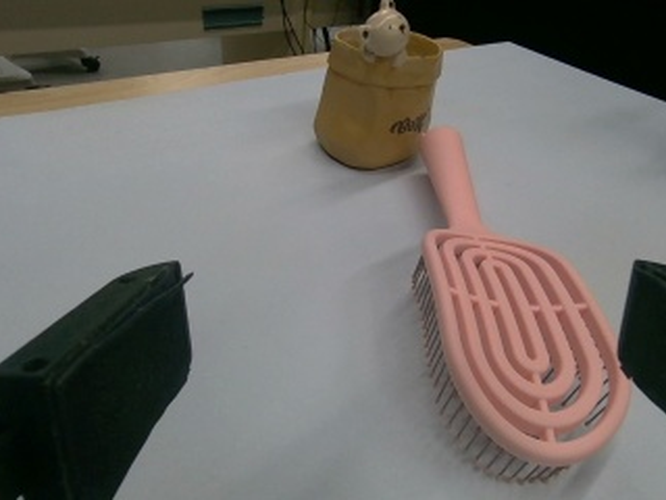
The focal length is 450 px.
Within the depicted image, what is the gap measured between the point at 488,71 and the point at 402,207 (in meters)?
0.34

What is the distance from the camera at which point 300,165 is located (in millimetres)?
316

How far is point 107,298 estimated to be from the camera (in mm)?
75

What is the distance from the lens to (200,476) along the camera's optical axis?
0.498 ft

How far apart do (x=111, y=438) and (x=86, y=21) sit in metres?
1.48

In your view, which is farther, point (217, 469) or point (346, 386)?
point (346, 386)

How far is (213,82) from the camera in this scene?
0.46 metres

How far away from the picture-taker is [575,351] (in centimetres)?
17.1

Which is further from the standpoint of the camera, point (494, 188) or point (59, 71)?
point (59, 71)

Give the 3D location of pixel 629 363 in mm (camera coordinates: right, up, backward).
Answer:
(58, -22, -84)

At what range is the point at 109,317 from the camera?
0.07 meters

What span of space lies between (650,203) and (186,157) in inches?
13.46

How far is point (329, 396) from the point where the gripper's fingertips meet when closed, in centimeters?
8.5

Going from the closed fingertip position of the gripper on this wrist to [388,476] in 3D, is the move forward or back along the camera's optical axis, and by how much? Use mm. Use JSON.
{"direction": "forward", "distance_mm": 44}

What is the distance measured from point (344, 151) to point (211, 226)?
10.8cm

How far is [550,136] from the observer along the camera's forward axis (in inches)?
16.02

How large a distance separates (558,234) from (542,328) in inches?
5.12

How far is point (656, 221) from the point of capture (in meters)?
0.31

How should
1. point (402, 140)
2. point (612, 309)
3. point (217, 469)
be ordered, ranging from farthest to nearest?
1. point (402, 140)
2. point (612, 309)
3. point (217, 469)

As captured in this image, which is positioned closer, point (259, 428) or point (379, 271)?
point (259, 428)

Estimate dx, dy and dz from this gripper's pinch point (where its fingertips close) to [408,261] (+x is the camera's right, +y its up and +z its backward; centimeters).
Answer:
(2.7, 0.1, -13.6)

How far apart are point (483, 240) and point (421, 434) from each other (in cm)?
10.5

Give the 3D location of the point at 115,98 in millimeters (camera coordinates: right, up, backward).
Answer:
(-192, 134, -409)

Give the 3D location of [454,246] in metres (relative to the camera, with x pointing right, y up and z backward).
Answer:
(0.057, 0.001, -0.209)

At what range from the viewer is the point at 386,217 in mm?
279

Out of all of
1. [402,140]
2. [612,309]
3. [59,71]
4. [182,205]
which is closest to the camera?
[612,309]

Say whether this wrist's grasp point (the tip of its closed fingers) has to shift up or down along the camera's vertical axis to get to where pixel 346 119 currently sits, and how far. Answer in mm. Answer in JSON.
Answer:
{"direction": "up", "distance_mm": 94}
